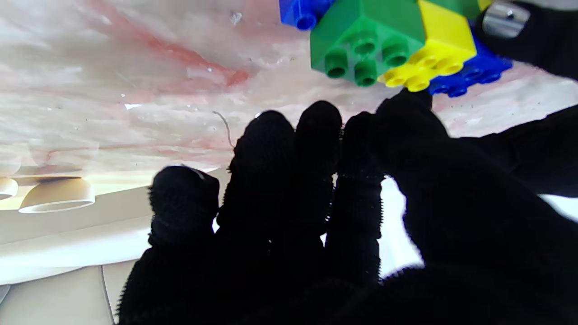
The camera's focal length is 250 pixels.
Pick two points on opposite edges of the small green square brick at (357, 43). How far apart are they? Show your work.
True size: about 4.3 cm
Edge pixels: (310, 43), (424, 43)
Size in pixels = 424 - 310 = 114 px
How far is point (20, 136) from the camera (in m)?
0.26
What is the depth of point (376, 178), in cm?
11.2
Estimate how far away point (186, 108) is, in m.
0.23
